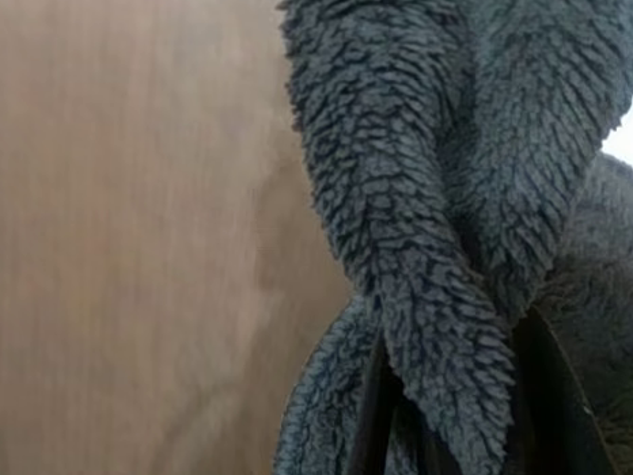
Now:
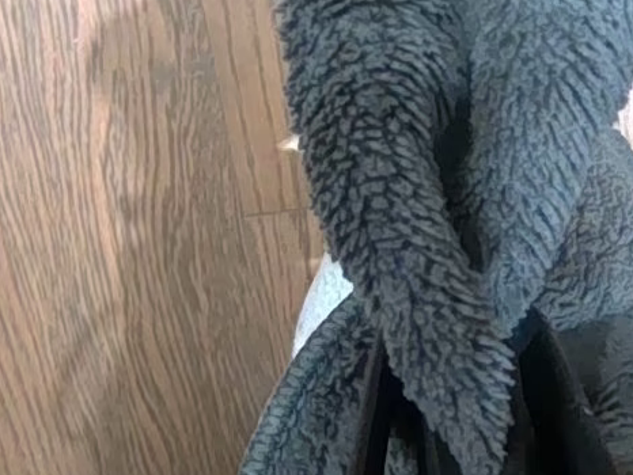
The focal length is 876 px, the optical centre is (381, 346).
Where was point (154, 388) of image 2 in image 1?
[247, 473]
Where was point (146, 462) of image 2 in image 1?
out of view
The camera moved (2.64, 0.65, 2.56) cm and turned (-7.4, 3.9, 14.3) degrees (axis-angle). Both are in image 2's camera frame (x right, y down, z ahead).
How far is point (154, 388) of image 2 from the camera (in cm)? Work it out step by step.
Match in image 1: (247, 473)
Lens distortion: small
With the camera's turn undone = (247, 473) rotated by (7.4, -3.9, -14.3) degrees = (210, 397)
Disparity in x = 210 − 154 = 56 px
Pixels from centre = 210 − 381 = -171 px
Depth = (focal length × move right − pixels from centre × move ahead) / disparity = (876 × 2.64 − (-171) × 2.56) / 56 = (2312.64 − (-437.76)) / 56 = 2750.4 / 56 = 49.1 cm
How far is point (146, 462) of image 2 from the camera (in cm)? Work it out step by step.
Match in image 1: out of view, so can't triangulate
Depth by eye ≈ 51.7 cm
